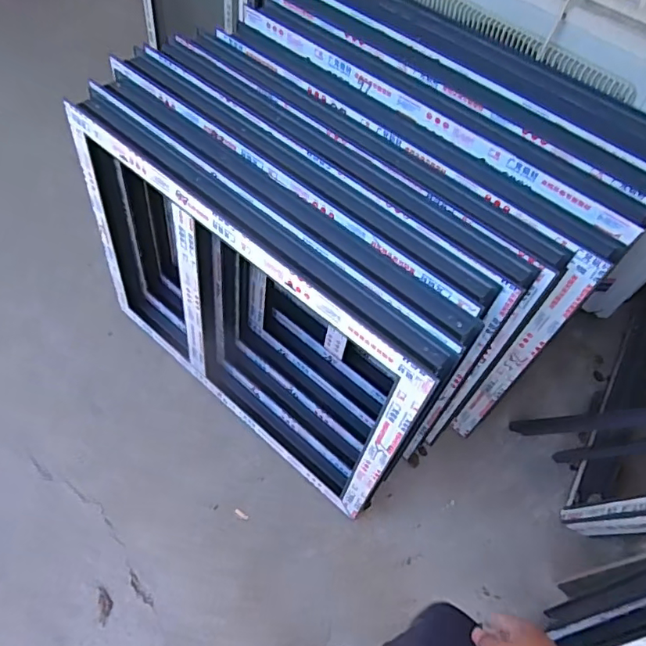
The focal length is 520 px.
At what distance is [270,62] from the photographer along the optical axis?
1.140 m

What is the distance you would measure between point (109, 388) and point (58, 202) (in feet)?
2.612

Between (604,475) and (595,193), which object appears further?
(604,475)

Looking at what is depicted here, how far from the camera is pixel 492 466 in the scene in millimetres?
1425

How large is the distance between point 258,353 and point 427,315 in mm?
771

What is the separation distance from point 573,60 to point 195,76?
78.7cm

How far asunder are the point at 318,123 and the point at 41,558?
1308mm

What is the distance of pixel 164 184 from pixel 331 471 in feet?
2.756

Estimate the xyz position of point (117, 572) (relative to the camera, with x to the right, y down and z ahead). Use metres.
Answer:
(-0.530, 0.646, 1.345)

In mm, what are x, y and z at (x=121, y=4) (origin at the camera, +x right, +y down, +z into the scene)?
(-862, -1364, 2227)

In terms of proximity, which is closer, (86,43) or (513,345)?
(513,345)

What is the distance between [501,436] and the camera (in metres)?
1.467

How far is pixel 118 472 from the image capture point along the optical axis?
146.9 centimetres

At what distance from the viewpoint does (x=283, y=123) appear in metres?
1.063

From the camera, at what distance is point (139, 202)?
138.9 centimetres

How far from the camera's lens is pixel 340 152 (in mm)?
1011

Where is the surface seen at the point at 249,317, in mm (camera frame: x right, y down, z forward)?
(-213, -15, 1513)

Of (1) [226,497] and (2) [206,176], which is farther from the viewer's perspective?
(1) [226,497]

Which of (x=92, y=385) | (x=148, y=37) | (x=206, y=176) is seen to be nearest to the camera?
(x=206, y=176)

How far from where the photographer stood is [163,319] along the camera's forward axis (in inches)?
63.97

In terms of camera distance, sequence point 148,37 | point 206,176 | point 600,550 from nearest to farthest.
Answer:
1. point 206,176
2. point 600,550
3. point 148,37

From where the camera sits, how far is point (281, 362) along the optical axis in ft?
5.048

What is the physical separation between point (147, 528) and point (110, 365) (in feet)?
1.648
